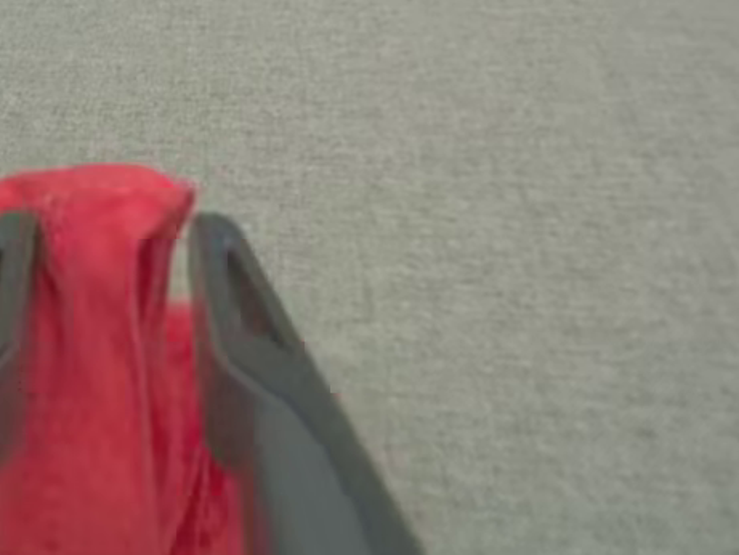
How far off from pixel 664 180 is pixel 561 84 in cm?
3.8

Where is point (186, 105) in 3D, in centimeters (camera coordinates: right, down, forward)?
(-4.5, -4.5, 19.7)

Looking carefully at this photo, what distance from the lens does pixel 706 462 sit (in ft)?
0.510

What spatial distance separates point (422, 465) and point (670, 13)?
0.164m

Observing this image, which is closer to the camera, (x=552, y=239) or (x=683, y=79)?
(x=552, y=239)

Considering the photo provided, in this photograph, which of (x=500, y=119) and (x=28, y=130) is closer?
(x=28, y=130)

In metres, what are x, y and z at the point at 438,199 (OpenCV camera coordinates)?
(0.014, -0.018, 0.186)

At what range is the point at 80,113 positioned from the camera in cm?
19.1

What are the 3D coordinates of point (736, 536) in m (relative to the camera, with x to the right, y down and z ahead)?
(0.055, 0.040, 0.149)

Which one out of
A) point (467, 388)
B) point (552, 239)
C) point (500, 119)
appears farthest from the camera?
point (500, 119)

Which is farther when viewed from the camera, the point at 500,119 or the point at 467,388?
the point at 500,119

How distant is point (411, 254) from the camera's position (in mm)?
174

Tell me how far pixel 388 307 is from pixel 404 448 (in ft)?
0.096

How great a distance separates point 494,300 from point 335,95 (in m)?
0.070

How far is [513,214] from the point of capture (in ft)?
0.607

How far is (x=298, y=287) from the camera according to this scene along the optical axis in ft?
0.540

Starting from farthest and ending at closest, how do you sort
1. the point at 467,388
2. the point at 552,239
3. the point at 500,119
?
the point at 500,119 > the point at 552,239 > the point at 467,388

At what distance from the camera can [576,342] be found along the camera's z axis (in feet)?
0.546

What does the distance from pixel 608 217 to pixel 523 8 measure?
0.084 metres

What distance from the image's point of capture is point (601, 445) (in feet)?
0.507

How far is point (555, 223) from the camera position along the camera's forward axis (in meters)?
0.185

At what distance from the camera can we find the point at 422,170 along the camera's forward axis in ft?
0.625

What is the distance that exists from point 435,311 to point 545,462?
0.033 meters
